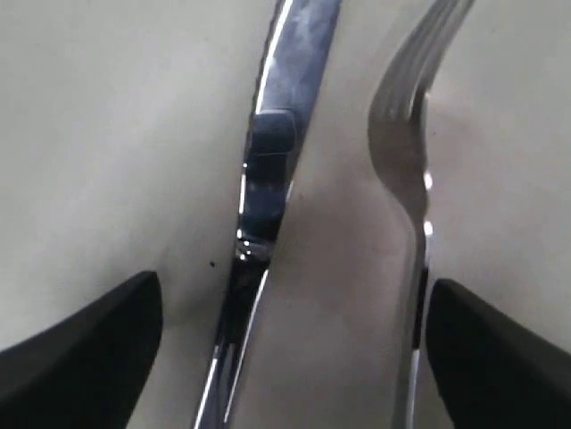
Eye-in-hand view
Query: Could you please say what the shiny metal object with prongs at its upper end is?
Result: It is a metal fork.
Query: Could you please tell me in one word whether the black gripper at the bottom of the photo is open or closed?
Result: Open
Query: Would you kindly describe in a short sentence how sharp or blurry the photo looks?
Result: The photo looks somewhat soft and blurry, with little fine detail.
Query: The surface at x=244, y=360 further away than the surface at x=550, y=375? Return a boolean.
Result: True
